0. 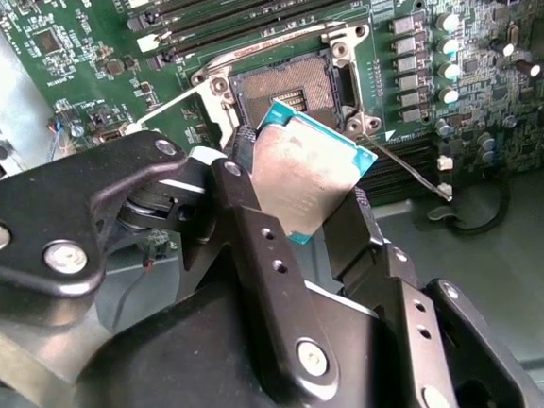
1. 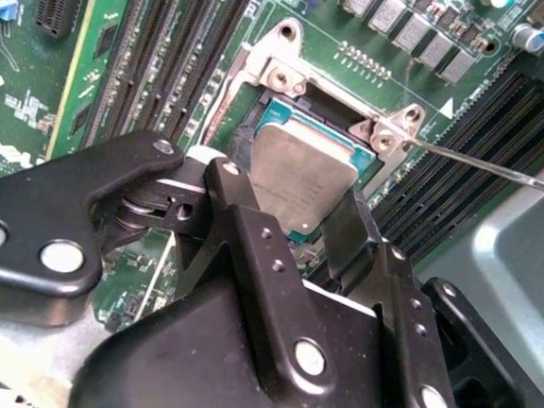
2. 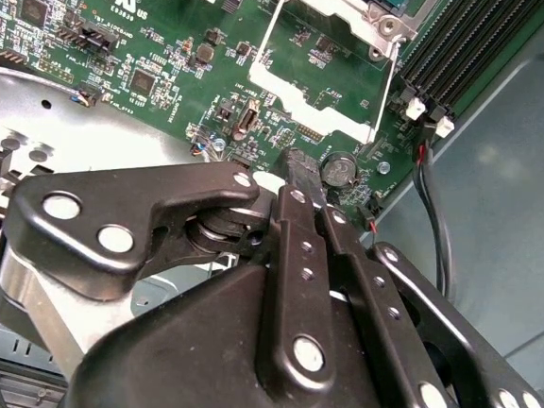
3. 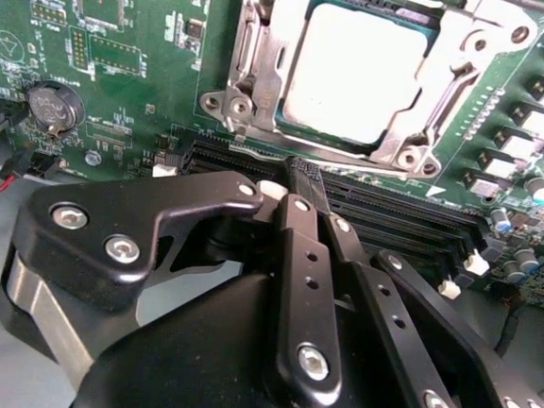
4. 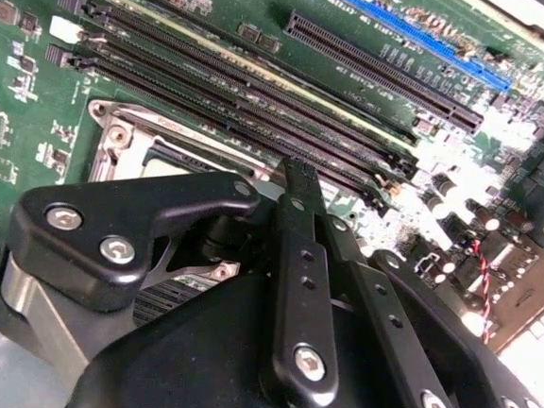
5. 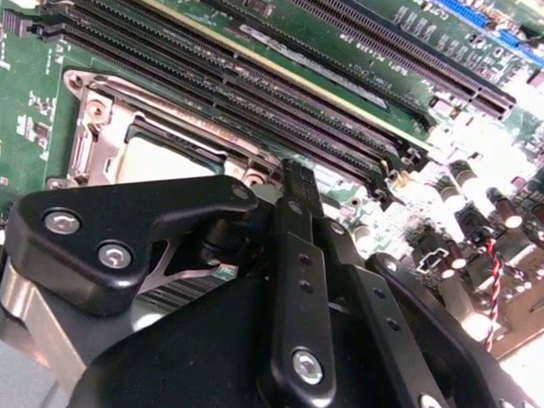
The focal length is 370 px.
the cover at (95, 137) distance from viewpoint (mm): 156
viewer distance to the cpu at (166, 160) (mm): 154
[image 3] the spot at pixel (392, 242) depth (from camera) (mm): 183
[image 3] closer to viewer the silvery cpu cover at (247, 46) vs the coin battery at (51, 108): silvery cpu cover
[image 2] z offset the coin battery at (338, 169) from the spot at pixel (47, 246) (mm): 159
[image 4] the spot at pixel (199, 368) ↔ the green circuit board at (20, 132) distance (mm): 157
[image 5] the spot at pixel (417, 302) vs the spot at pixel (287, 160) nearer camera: spot at pixel (417, 302)
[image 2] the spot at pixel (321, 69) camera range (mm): 196
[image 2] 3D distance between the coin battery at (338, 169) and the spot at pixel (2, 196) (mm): 190
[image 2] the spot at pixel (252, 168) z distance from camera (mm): 230
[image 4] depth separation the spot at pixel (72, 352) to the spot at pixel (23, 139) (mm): 103
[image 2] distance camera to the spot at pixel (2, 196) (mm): 201
